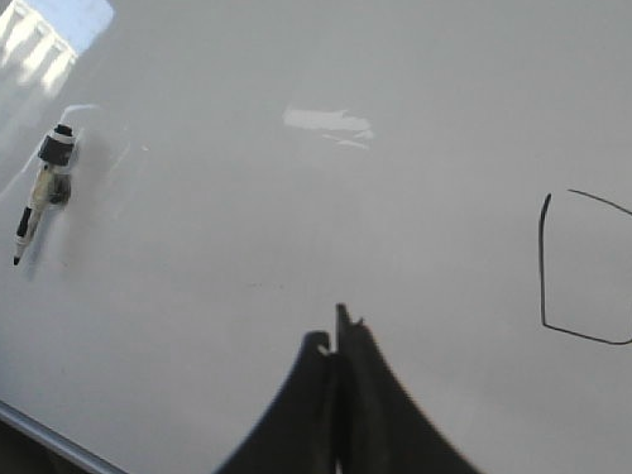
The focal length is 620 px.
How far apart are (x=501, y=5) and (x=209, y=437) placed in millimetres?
384

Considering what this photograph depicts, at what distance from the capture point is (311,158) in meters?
0.458

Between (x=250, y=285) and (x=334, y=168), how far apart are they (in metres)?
0.113

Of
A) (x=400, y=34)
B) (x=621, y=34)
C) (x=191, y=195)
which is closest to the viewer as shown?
(x=621, y=34)

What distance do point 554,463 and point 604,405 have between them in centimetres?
4.6

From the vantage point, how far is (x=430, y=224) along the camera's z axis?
1.347 ft

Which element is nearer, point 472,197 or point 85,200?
point 472,197

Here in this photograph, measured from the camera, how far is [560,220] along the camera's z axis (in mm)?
369

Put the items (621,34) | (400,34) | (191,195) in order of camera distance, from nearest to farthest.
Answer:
(621,34) < (400,34) < (191,195)

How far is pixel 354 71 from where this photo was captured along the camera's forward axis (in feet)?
1.449

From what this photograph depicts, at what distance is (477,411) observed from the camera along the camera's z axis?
0.392 metres

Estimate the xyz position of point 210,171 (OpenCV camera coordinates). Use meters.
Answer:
(-0.086, -0.053, 0.505)

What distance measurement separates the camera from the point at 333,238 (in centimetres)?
44.8

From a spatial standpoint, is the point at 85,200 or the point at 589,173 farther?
the point at 85,200

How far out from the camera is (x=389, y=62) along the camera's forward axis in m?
0.428

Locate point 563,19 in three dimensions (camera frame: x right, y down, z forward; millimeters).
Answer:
(150, -132, 371)

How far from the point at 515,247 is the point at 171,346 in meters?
0.292

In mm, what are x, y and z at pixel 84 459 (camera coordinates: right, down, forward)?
(-208, 199, 578)

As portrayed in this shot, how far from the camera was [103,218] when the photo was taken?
56.2 cm

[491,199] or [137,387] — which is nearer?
[491,199]

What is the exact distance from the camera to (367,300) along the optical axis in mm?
431

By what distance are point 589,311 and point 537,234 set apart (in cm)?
5.2

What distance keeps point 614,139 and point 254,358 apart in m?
0.292
